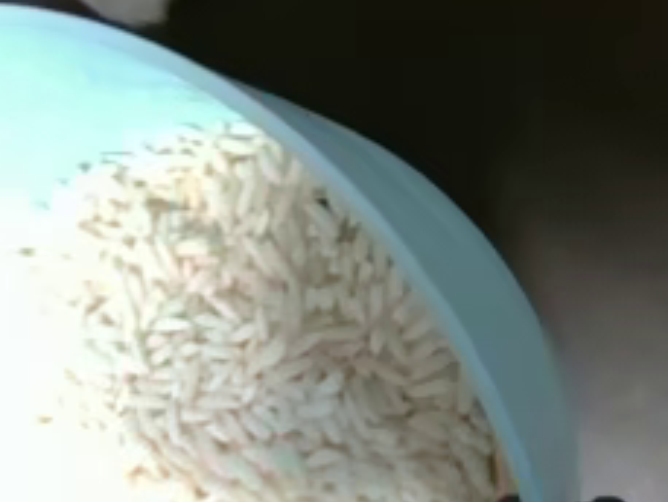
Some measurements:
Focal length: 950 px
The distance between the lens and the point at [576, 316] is 167 mm.
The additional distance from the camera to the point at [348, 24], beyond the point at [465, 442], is 53 mm.
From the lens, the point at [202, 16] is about 178 mm away.
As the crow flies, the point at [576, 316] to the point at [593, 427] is 20 mm.
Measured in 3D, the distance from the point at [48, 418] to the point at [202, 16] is 78 mm.
